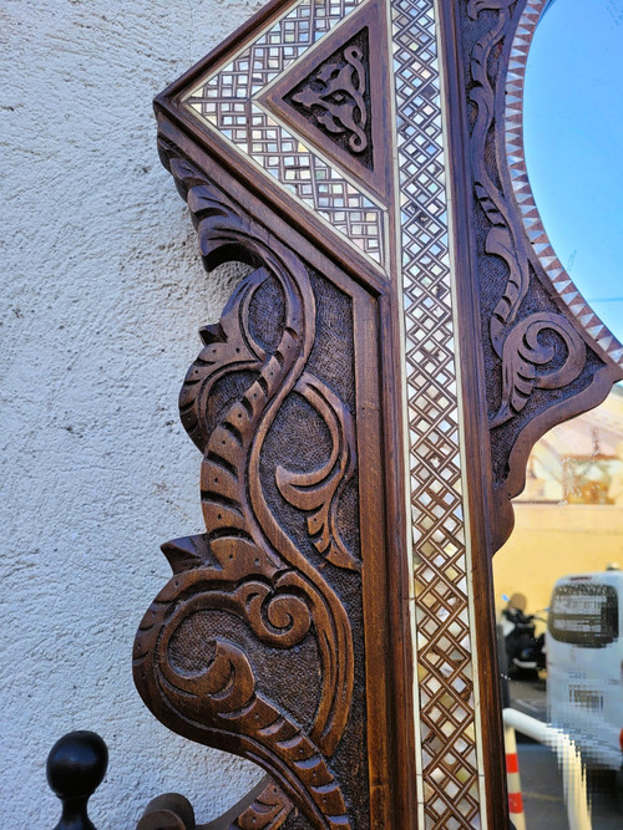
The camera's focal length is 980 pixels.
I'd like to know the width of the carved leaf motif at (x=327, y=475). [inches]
2.1 inches
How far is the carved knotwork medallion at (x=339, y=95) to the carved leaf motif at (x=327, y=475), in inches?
12.5 inches
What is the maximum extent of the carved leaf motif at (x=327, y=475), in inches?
5.2 inches
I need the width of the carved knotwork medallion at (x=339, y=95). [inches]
2.6 inches
